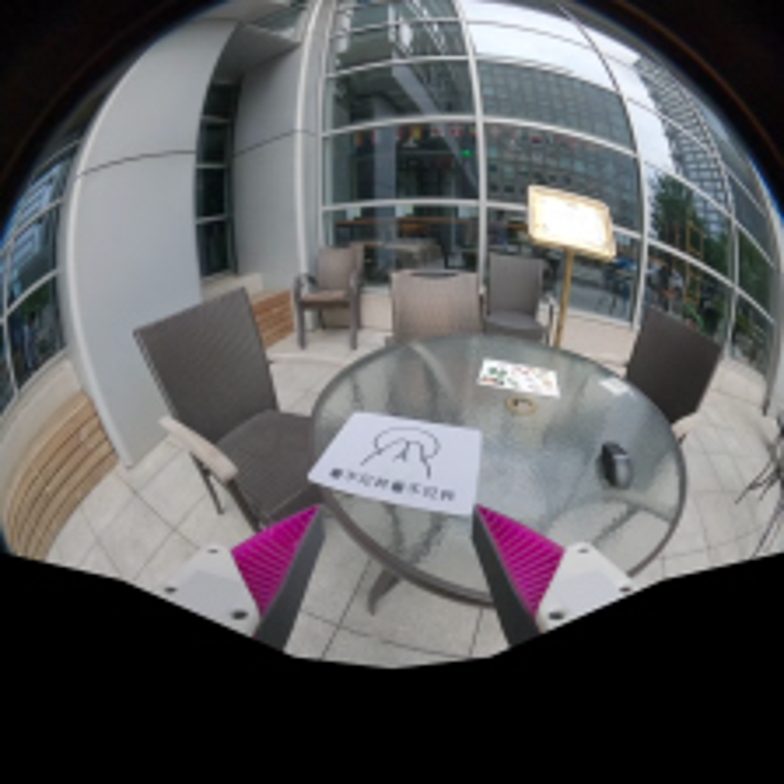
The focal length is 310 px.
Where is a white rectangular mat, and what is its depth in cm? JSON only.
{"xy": [393, 460], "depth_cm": 51.9}
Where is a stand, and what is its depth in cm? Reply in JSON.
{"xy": [572, 229], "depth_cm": 104.1}
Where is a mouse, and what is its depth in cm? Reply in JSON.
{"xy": [617, 460], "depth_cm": 42.6}
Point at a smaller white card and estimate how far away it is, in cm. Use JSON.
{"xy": [519, 376], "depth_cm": 77.9}
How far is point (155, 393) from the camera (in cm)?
163.9
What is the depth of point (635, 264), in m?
2.27
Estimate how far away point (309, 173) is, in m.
2.70
